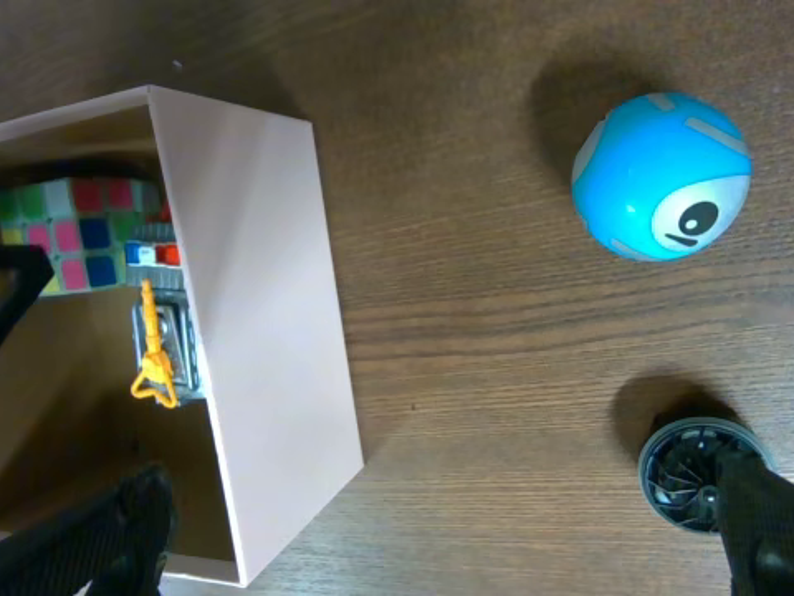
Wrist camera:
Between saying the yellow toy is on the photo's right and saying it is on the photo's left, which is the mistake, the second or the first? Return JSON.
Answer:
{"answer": "the first"}
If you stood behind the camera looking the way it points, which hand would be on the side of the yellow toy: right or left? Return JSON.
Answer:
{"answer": "left"}
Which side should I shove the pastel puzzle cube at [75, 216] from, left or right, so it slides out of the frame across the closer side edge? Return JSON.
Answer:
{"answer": "right"}
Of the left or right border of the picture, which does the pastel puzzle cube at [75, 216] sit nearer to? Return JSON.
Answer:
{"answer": "left"}
